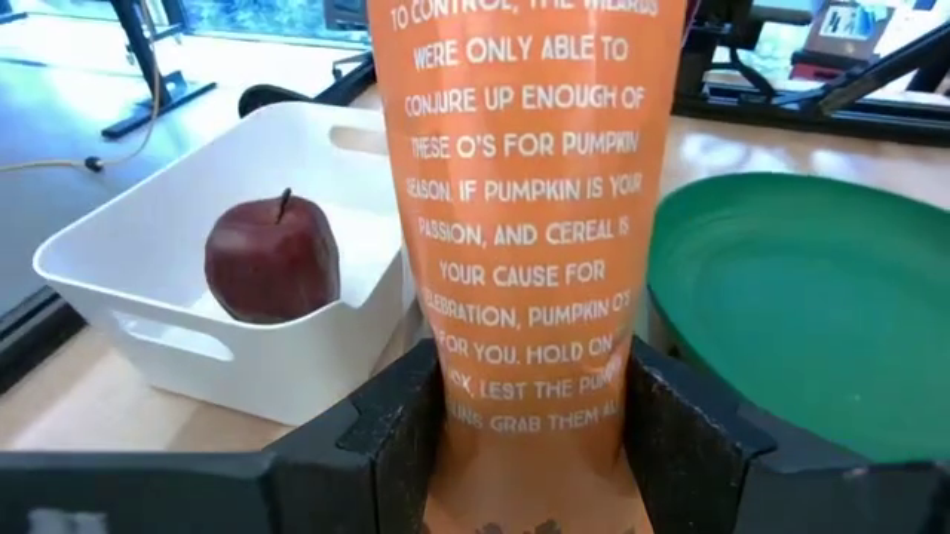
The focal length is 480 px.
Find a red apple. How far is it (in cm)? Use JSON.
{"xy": [272, 260], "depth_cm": 22.1}
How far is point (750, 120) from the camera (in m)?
0.531
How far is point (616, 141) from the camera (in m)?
0.069
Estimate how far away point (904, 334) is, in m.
0.276
